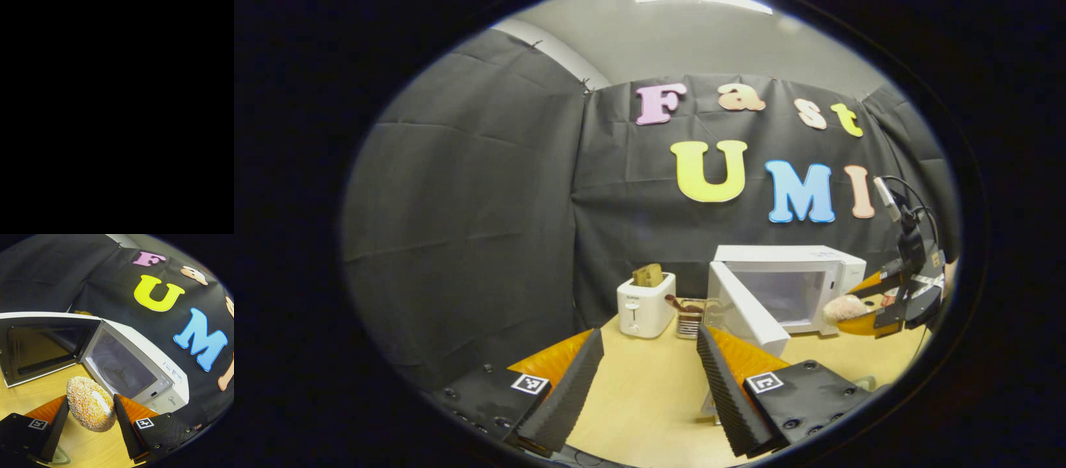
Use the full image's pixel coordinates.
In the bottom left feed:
Tell me how much more distant the spot at <128, 296> is than the wooden table located at <12, 396>.
Answer: About 22in
Need depth of the crumbed orange bun located at <91, 407> from the camera.
Answer: About 4in
What is the depth separation between the spot at <50, 349> and the spot at <19, 291>, the farther of the two?
Answer: About 9in
Of the two, the spot at <47, 423> and the spot at <48, 412>, which one is farther back?
Answer: The spot at <48, 412>
